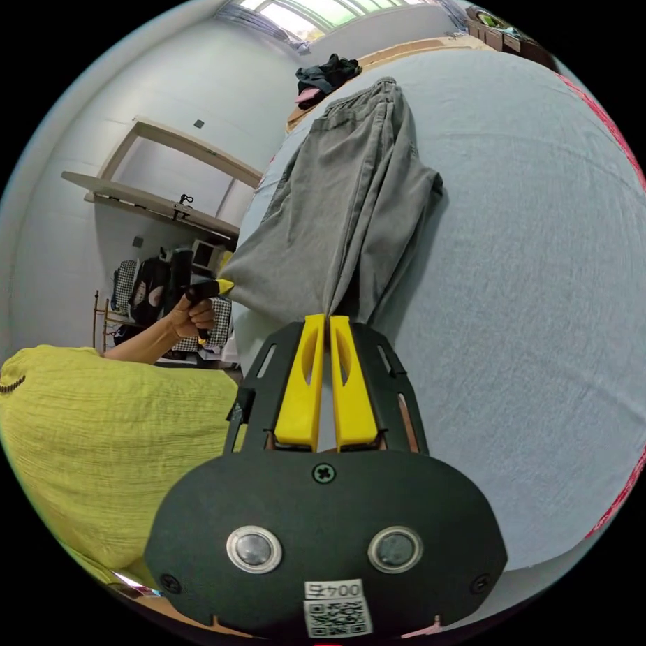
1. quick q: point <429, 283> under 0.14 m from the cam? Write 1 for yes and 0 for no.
0
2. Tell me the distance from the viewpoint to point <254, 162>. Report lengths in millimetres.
2729 mm
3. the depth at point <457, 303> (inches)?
9.3 in
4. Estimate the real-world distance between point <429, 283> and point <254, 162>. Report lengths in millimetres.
4074 mm
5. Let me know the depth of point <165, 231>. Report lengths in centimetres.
210.9 cm
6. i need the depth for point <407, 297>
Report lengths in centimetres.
28.9 cm
